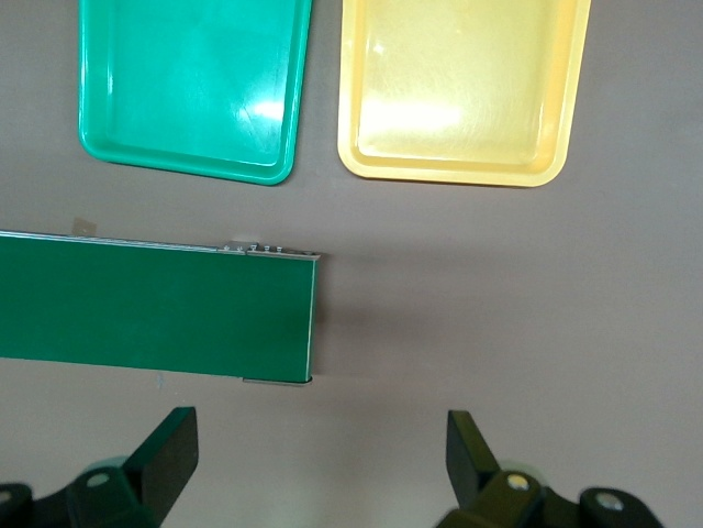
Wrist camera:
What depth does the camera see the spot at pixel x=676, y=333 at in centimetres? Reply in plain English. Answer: The camera is 55.7 centimeters from the spot at pixel x=676, y=333.
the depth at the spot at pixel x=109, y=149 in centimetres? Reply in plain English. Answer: I'd say 50.2 centimeters.
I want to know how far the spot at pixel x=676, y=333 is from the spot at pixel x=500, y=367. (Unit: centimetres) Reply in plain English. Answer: Straight line: 23.4 centimeters.
